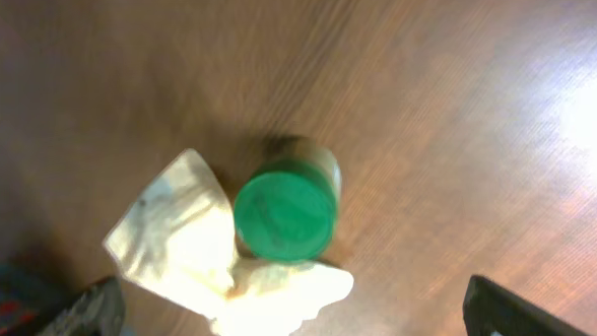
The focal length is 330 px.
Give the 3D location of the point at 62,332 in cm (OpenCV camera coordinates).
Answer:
(-5.1, 3.6, 7.0)

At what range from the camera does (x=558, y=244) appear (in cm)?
26.9

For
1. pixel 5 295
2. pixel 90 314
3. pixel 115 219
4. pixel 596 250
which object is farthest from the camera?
pixel 5 295

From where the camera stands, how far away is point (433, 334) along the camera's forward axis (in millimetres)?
320

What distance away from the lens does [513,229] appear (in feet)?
0.89

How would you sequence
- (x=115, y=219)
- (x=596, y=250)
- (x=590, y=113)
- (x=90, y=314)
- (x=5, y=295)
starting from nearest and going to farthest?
(x=90, y=314), (x=590, y=113), (x=596, y=250), (x=115, y=219), (x=5, y=295)

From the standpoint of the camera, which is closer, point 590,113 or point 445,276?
point 590,113

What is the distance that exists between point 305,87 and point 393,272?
0.18m

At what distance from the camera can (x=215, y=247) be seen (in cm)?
29.0

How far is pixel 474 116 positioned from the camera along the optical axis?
24.8 centimetres

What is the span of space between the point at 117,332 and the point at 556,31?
0.966 ft

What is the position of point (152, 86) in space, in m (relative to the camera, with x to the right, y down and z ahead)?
(-0.125, -0.070, 0.281)

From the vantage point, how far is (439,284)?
0.30m

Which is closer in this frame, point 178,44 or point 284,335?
point 178,44

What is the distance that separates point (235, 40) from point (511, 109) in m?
0.21

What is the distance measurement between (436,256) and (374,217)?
0.217 feet

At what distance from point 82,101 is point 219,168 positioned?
0.14m

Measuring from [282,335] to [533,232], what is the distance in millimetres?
255

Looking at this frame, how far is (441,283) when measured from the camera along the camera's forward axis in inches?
11.79

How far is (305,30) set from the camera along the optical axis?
0.25 m

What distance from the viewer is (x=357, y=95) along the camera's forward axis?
0.26 metres

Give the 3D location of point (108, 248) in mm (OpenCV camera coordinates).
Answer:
(-202, 85, 345)

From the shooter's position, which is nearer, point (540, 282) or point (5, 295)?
point (540, 282)
